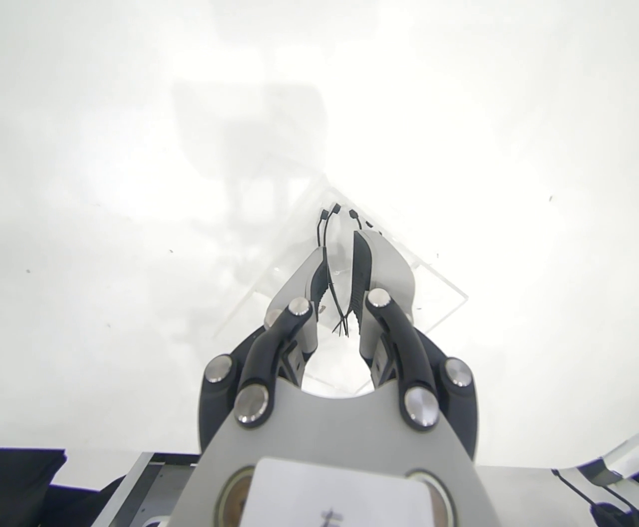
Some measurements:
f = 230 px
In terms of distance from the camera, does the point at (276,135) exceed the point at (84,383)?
no
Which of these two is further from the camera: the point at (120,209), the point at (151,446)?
the point at (151,446)
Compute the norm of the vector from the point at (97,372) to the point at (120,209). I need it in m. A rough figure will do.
0.14m
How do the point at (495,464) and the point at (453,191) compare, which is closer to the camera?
the point at (453,191)
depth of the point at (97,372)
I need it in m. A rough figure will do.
0.16m
